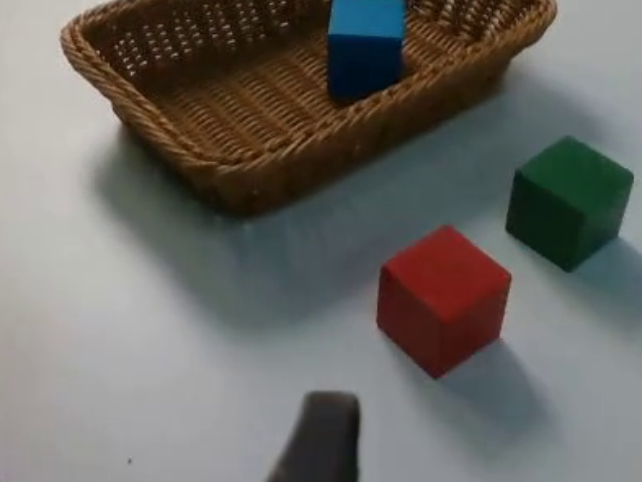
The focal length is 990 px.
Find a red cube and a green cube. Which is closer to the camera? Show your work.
Red cube: pixel (443, 296), depth: about 49.9 cm
Green cube: pixel (569, 200), depth: about 55.6 cm
Comparison: 49.9 < 55.6
Closer: red cube
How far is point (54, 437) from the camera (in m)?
0.490
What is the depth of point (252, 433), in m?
0.494
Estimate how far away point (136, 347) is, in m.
0.532
